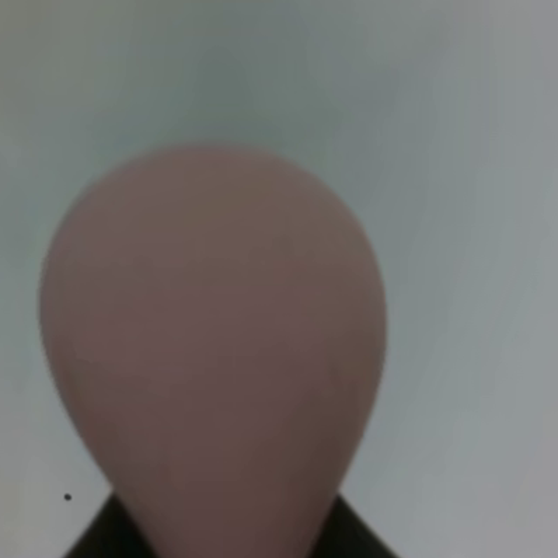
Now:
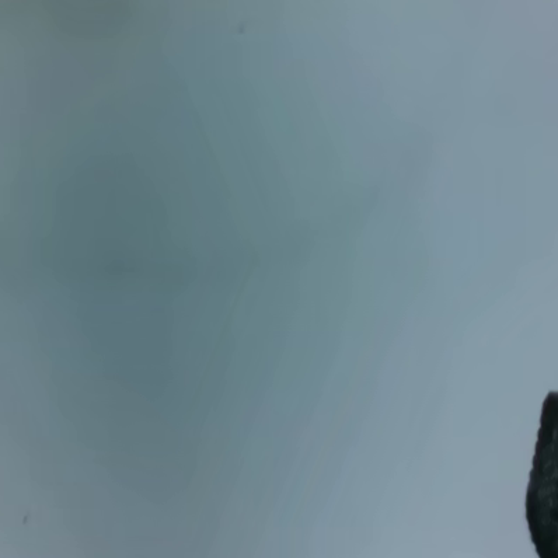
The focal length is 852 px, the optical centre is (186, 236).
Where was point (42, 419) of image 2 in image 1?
[182, 181]
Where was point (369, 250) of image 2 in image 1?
[526, 40]
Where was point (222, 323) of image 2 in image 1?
[367, 102]
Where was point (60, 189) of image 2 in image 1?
out of view
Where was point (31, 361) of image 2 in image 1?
[175, 122]
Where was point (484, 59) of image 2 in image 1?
out of view
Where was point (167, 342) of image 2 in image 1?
[311, 117]
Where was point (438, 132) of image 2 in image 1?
out of view
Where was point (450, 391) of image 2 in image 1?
out of view
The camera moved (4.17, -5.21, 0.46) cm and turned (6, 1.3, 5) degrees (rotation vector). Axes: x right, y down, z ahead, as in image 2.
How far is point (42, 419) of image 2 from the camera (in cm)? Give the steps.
Same point in image 1: (182, 181)
Lens distortion: small
With the camera's turn undone = (182, 181) rotated by (-6, -1.3, -5) degrees = (162, 272)
Disparity in y = 272 − 419 = -147 px
Pixels from centre = 272 − 236 = 36 px
Depth = (focal length × move down − pixels from centre × move ahead) / disparity = (852 × (-5.21) − 36 × 0.46) / (-147) = (-4438.92 − 16.56) / (-147) = -4455.48 / (-147) = 30.3 cm
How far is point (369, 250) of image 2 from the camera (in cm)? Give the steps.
Same point in image 1: (526, 40)
Lens distortion: small
With the camera's turn undone = (526, 40) rotated by (-6, -1.3, -5) degrees = (483, 106)
Disparity in y = 106 − 250 = -144 px
Pixels from centre = 106 − 236 = -130 px
Depth = (focal length × move down − pixels from centre × move ahead) / disparity = (852 × (-5.21) − (-130) × 0.46) / (-144) = (-4438.92 − (-59.8)) / (-144) = -4379.12 / (-144) = 30.4 cm
